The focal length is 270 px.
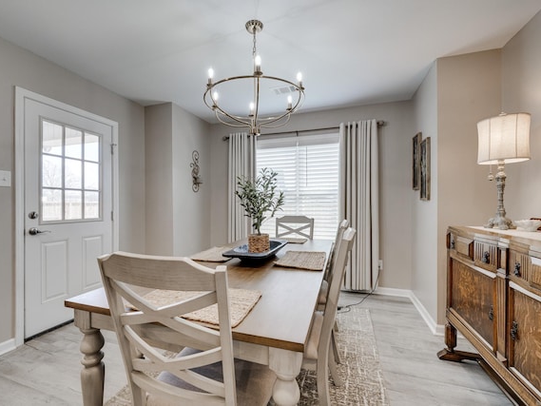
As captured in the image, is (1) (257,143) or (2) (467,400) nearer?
(2) (467,400)

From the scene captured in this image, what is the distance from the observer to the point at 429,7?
184 centimetres

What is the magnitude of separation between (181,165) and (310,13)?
94.7 inches

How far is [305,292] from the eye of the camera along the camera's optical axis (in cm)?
122

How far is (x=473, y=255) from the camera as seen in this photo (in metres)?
1.67

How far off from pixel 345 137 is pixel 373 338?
2.42 m

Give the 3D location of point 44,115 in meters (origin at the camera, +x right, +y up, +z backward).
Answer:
(-2.05, 0.79, -2.36)

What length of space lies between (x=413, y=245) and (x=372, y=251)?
474 millimetres

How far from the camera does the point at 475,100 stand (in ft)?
7.83

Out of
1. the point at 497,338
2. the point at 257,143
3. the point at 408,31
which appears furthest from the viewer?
the point at 257,143

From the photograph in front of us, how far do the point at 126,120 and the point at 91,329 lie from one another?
2.89 meters

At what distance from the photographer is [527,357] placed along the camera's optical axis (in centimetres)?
118

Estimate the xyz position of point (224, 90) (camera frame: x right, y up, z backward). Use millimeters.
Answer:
(-539, 1312, -3129)

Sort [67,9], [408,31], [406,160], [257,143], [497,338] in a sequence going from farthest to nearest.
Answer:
[257,143], [406,160], [408,31], [67,9], [497,338]

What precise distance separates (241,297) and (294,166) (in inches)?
120

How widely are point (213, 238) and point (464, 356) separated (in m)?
3.31

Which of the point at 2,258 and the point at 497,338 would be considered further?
the point at 2,258

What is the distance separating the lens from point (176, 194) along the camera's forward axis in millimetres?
3490

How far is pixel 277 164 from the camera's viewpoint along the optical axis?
406cm

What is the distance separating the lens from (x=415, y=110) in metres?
3.30

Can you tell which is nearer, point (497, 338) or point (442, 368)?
point (497, 338)

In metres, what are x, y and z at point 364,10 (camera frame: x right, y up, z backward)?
(0.64, 1.31, -1.86)

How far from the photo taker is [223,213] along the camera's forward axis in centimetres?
427
